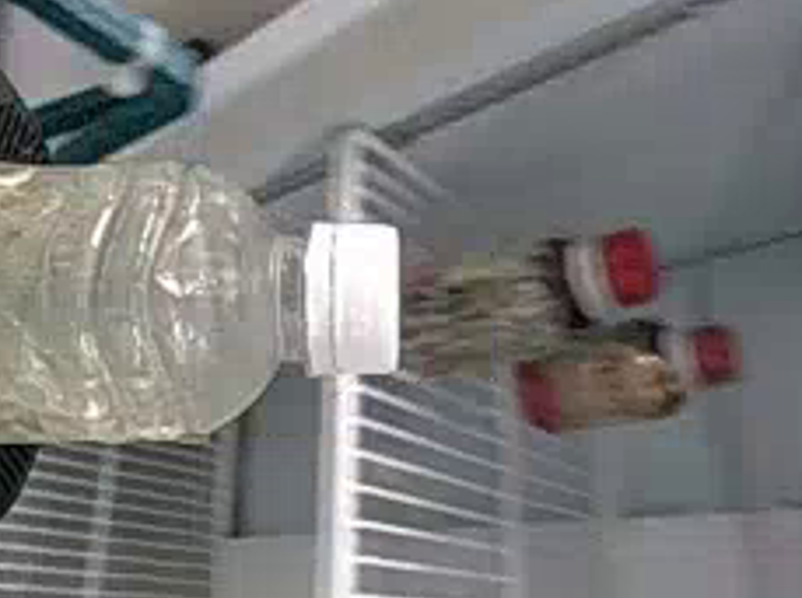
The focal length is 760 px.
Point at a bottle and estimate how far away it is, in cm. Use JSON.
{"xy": [8, 302], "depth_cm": 13.9}
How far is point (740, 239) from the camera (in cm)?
57.3
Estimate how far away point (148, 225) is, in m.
0.14
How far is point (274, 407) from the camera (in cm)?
95.5
